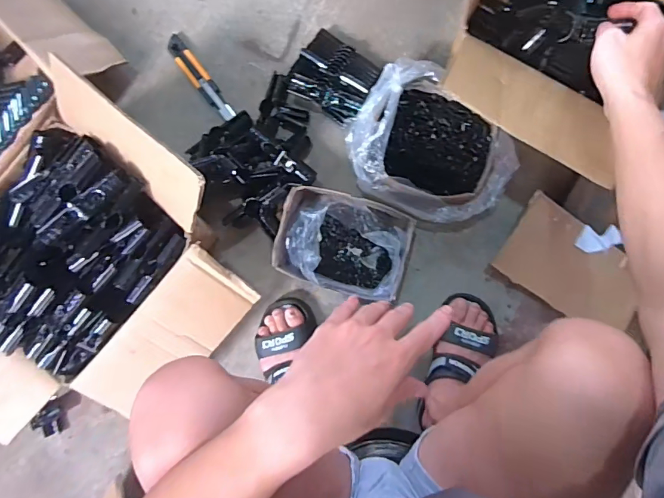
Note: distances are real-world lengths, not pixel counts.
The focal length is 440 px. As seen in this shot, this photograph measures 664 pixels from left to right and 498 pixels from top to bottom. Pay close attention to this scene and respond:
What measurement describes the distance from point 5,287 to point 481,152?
75.6cm

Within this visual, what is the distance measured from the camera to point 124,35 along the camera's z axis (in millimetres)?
824

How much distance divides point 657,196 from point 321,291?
52.8cm

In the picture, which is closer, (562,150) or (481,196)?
(562,150)

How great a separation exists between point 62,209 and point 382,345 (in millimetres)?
499

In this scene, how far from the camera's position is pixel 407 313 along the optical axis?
41.6 cm

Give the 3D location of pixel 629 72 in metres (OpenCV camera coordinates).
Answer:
(0.301, -0.179, 0.437)

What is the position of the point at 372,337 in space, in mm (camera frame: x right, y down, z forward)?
(33, 71, 353)

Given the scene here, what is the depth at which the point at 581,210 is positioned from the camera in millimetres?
730

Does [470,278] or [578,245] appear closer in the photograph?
[578,245]

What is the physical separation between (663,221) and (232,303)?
57.3cm

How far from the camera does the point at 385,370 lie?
13.38 inches

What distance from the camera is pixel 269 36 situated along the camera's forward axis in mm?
794

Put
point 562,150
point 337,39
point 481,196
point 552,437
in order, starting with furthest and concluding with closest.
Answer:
1. point 337,39
2. point 481,196
3. point 562,150
4. point 552,437

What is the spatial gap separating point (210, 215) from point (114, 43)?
0.37m

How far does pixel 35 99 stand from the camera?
767mm

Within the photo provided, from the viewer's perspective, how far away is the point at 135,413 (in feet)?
1.31

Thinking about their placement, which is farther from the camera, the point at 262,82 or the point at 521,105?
the point at 262,82

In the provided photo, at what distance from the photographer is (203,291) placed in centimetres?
69.7

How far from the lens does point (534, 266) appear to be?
0.73 m

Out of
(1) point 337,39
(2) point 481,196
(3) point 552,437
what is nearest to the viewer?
(3) point 552,437

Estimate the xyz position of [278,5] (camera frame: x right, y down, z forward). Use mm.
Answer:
(-95, -440, 792)

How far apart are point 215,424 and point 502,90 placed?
533 mm
